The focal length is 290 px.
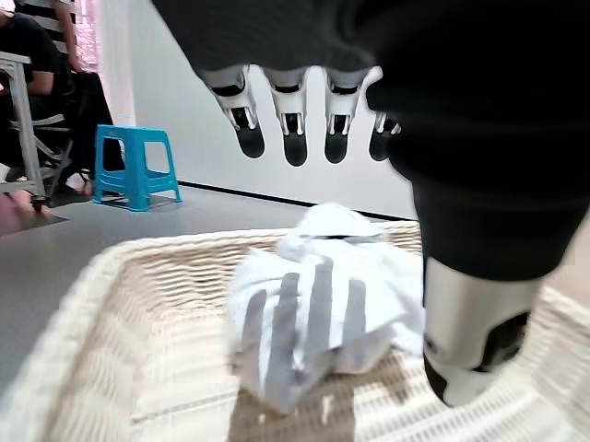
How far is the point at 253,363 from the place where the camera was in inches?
6.39

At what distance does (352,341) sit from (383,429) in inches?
2.24

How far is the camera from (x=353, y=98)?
0.145 metres

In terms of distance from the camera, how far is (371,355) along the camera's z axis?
178 mm

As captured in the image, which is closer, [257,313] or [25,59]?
[257,313]

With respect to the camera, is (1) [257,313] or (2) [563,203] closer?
(2) [563,203]

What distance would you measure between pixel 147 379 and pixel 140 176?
1.554 metres

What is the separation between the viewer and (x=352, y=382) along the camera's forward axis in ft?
0.649

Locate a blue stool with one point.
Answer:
(137,166)

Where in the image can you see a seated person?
[28, 54]

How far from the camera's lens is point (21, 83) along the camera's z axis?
3.772ft

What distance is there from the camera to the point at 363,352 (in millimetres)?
173

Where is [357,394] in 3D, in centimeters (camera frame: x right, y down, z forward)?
(3.7, 10.3, 19.0)

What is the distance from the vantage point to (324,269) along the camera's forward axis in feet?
0.651

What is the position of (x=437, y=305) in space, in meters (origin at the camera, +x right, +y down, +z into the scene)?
(0.034, 0.017, 0.072)

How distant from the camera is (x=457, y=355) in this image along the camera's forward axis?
0.073 meters

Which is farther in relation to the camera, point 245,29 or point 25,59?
point 25,59

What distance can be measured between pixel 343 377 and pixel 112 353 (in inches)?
5.72

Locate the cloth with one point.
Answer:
(324,304)

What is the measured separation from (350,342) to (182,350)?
0.126 meters
